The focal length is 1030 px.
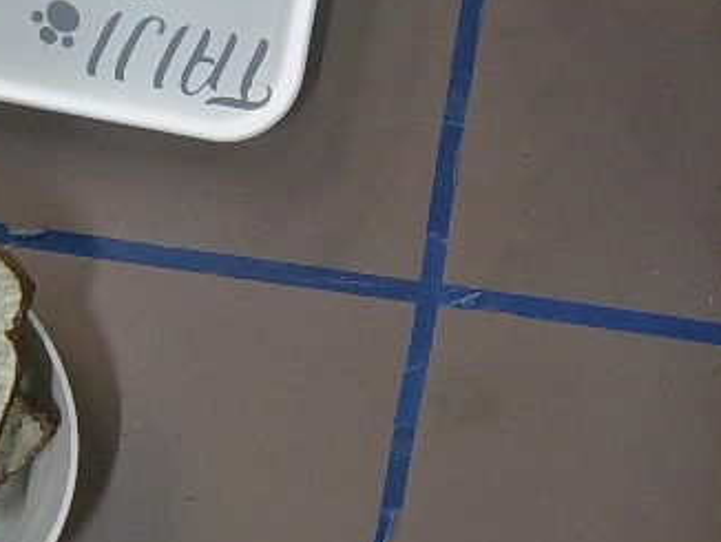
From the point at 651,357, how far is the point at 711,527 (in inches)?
3.39

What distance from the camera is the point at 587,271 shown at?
47.1 centimetres

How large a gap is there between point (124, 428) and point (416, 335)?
139 mm

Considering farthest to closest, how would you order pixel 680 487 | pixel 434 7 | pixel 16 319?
pixel 680 487 > pixel 434 7 > pixel 16 319

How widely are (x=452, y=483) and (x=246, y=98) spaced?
198 mm

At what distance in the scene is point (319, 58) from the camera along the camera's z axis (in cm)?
45.1

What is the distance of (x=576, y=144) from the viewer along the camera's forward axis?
0.47 meters

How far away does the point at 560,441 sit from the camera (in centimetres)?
47.9

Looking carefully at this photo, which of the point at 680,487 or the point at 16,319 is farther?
the point at 680,487

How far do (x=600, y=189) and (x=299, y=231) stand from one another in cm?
13.6

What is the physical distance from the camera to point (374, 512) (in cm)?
47.4

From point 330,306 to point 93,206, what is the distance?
0.11 meters

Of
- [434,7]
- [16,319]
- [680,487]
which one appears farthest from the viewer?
[680,487]

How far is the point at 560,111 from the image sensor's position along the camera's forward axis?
1.518 ft

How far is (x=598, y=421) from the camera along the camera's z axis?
479mm

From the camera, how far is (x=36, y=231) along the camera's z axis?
44.9cm

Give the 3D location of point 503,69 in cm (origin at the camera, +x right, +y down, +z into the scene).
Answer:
(6.2, -8.9, 45.8)

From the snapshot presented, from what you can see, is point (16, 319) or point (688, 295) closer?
point (16, 319)

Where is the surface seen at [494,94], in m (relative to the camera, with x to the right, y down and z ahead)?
(0.059, -0.078, 0.459)

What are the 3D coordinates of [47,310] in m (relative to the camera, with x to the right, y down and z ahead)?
(-0.140, 0.018, 0.454)

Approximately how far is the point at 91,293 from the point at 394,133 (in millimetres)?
152

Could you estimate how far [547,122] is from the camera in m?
0.46
